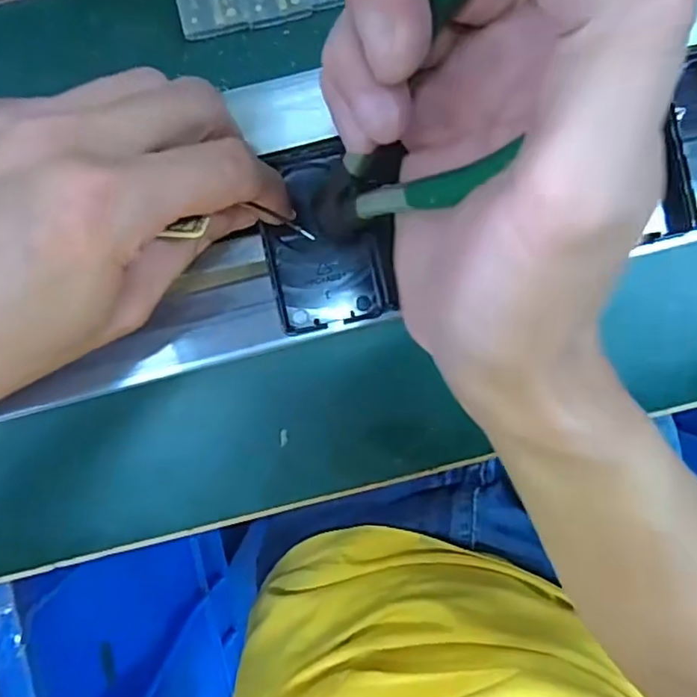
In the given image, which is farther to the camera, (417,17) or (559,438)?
(559,438)

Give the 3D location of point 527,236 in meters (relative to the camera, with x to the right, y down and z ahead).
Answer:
(0.036, -0.023, 0.116)

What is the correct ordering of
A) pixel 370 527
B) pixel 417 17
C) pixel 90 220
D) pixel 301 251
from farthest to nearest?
pixel 370 527, pixel 301 251, pixel 90 220, pixel 417 17

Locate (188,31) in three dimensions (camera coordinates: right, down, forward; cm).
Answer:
(-8.1, -16.4, 29.8)

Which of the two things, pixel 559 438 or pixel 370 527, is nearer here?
pixel 559 438

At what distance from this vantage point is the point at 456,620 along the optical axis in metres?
0.38

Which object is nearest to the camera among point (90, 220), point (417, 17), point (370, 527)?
point (417, 17)

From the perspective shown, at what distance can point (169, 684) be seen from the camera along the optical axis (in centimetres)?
54.9

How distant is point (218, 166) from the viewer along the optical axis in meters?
0.18

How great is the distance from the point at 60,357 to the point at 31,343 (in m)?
0.02

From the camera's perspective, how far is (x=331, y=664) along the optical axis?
0.39m

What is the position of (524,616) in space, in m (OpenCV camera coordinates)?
(0.108, 0.159, 0.375)

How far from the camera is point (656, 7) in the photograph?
92 mm

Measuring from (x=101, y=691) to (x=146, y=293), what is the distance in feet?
1.25

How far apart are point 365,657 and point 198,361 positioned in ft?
0.74

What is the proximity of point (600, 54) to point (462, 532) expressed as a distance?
376mm

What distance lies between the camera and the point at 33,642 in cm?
38.9

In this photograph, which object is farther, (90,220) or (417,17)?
(90,220)

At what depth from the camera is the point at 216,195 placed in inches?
7.40

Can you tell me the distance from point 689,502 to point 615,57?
188 mm

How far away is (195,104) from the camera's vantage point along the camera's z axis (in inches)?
7.71

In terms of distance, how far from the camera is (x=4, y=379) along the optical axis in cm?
18.6

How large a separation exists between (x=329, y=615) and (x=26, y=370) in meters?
0.30
